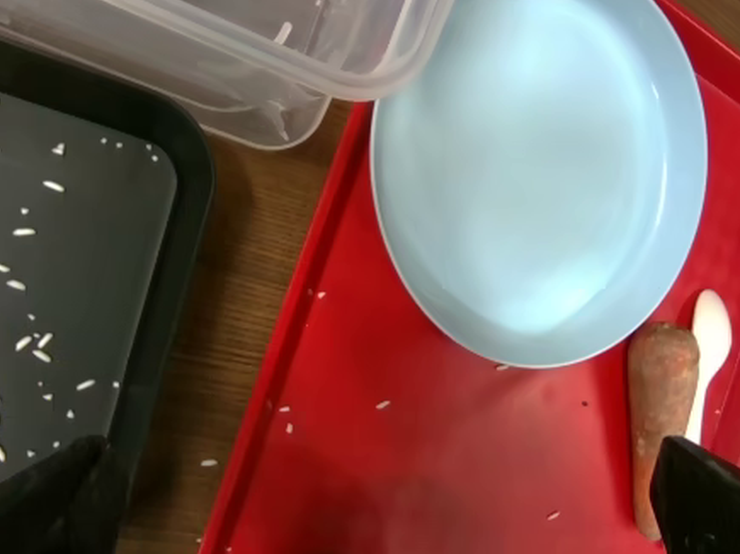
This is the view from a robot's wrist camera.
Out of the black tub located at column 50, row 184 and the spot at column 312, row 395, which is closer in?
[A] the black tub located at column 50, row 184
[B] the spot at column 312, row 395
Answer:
A
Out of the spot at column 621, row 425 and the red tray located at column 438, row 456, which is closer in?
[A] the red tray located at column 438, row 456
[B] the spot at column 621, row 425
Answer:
A
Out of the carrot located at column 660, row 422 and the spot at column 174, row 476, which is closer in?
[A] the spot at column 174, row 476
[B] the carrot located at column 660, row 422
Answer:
A
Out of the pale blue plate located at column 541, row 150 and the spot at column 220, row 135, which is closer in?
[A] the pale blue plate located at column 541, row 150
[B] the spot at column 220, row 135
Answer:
B
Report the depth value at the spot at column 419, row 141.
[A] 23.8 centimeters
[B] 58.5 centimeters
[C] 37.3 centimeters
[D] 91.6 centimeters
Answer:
A
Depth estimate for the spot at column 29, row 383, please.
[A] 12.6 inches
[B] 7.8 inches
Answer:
B
